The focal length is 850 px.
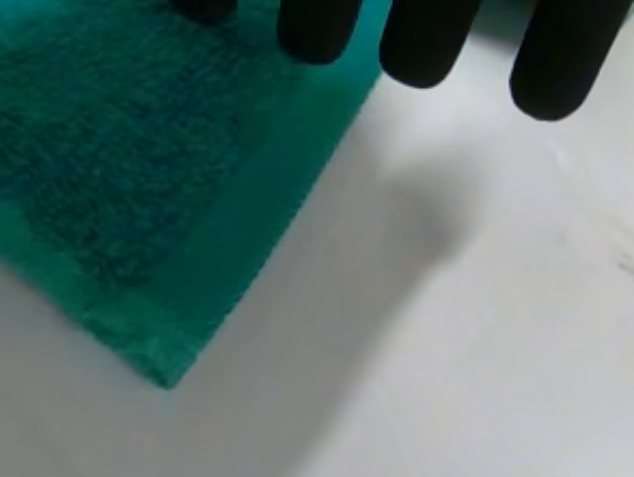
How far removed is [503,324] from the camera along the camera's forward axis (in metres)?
0.170

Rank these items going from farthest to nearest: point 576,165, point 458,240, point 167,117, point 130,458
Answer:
point 576,165 > point 458,240 > point 167,117 > point 130,458

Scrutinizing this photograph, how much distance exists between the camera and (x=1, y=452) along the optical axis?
99 mm

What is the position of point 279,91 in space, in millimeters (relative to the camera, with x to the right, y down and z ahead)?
(-7, -28, 163)

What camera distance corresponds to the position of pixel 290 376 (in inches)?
5.18

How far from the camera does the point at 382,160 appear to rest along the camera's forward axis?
17.9 centimetres

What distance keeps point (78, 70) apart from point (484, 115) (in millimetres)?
113

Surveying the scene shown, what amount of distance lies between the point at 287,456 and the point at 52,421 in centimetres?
3.5

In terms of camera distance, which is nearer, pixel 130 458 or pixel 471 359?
pixel 130 458

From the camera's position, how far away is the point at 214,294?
130 millimetres

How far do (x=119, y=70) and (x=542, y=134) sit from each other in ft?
0.422

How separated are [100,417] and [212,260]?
0.034 meters

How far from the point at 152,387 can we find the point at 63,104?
1.91 inches

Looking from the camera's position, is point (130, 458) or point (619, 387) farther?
point (619, 387)

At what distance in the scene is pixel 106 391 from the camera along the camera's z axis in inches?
4.39

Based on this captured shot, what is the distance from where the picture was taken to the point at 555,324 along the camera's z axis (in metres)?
0.180

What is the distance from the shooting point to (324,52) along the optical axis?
157 mm

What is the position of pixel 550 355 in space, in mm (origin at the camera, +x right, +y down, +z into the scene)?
(46, 23, 174)

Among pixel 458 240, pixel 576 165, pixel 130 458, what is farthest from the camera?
pixel 576 165

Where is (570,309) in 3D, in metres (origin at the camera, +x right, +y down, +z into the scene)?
(0.053, 0.015, 0.187)

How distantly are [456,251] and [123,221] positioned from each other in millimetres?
75

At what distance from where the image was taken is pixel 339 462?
0.128 metres
